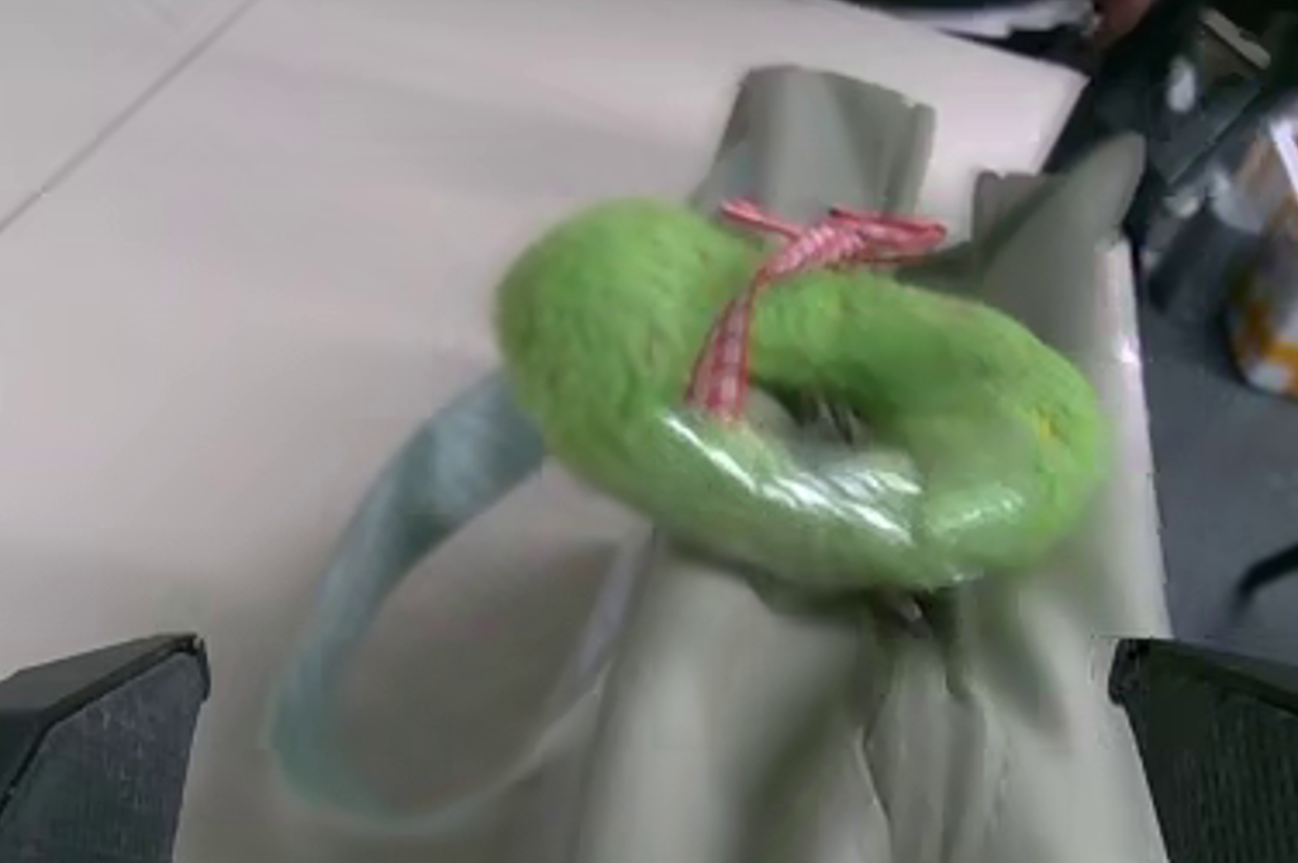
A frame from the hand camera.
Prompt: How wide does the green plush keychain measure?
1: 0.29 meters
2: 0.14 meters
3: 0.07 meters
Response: 3

